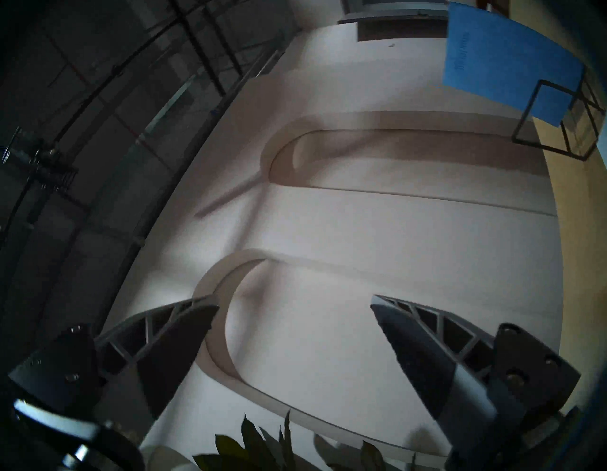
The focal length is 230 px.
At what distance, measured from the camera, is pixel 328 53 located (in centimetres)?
281.9

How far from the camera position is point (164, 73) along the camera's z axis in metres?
1.857

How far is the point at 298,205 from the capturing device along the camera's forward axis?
1.523m

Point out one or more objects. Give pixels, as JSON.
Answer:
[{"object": "blue notebook", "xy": [506, 55]}]

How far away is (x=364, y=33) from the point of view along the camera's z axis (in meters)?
2.806

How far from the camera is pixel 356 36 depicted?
283.8 centimetres

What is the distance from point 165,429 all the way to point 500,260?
2.017m

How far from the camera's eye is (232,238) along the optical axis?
157.2 centimetres

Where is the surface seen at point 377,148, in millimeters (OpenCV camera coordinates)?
(624, -681, 1782)

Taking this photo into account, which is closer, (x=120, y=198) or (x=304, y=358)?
(x=304, y=358)

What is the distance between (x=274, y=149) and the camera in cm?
203.3

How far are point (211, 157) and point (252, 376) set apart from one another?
1.845 metres

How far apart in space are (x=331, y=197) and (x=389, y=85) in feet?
3.993

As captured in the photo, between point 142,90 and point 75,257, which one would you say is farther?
point 142,90

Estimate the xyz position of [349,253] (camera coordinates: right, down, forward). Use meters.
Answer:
(0.279, 0.108, 1.263)

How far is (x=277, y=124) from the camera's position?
2.026 metres

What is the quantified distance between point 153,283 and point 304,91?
215.8 centimetres

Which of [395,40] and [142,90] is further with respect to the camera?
[395,40]
